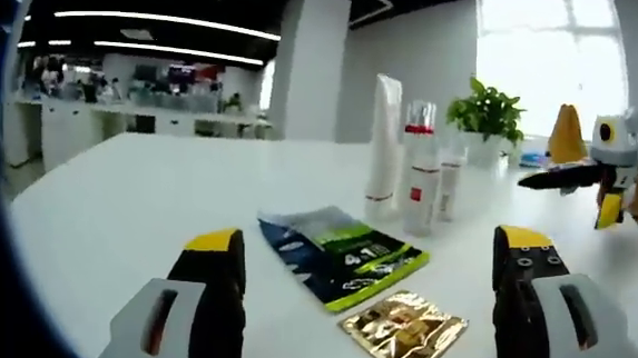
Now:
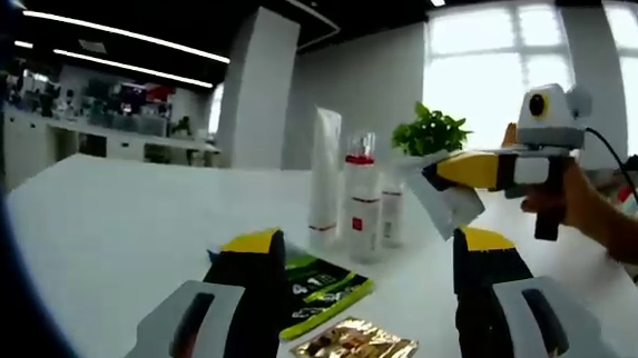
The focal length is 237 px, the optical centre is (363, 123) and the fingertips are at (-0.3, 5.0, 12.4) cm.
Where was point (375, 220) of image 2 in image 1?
[434, 191]
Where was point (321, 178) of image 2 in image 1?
[380, 147]
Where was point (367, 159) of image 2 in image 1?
[427, 129]
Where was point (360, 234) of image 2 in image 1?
[418, 204]
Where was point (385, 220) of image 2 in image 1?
[443, 193]
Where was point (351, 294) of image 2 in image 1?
[405, 266]
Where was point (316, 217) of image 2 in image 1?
[374, 187]
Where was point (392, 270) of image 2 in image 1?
[447, 244]
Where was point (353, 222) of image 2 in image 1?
[412, 193]
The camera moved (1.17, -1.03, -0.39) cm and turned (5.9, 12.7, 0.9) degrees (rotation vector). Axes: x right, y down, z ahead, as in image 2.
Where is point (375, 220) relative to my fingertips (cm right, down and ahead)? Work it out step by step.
Match in image 1: (434, 191)
Lens distortion: small
Corrected for the turn = (434, 191) rotated by (-5.9, -12.7, -0.9) degrees = (382, 214)
Disparity in x = 382 - 375 = 7 px, too small to triangulate
Depth ~ 26.5 cm
Right of the camera ~ 1.4 cm
Down from the camera ~ 11.5 cm
From the fingertips = (right, down, depth) - fingertips = (1.4, 11.5, 26.5) - (-0.3, 5.0, 12.4) = (1.7, 6.5, 14.1) cm
Between the fingers? no
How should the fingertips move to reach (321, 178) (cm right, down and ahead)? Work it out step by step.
Match in image 1: (380, 147)
Lens distortion: small
Corrected for the turn = (380, 147) rotated by (-5.9, -12.7, -0.9) degrees = (328, 173)
Disparity in x = 328 - 321 = 7 px, too small to triangulate
Depth ~ 28.6 cm
Right of the camera ~ -5.3 cm
Down from the camera ~ 6.8 cm
From the fingertips = (right, down, depth) - fingertips = (-5.3, 6.8, 28.6) - (-0.3, 5.0, 12.4) = (-5.0, 1.8, 16.2) cm
Between the fingers? no
